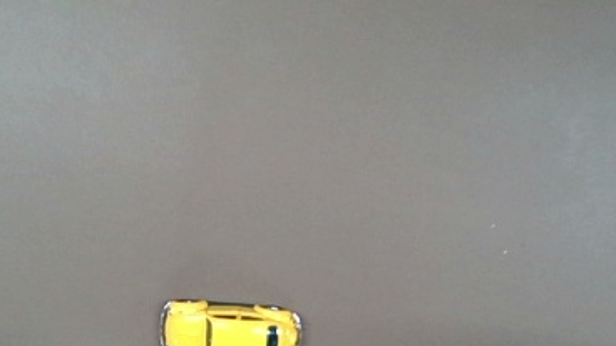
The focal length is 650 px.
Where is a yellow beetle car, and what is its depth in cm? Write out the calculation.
Position in the image: (198, 328)
Opposite edges: (159, 328), (300, 337)
Apparent size = √((300 - 159)² + (337 - 328)²) = 141 px
True size ≈ 11.0 cm
Distance from the camera = focal length · true size / apparent size = 650 · 11.0 / 141 = 50.7 cm
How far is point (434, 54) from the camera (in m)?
0.495
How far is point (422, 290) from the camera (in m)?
0.522
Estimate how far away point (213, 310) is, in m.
0.510
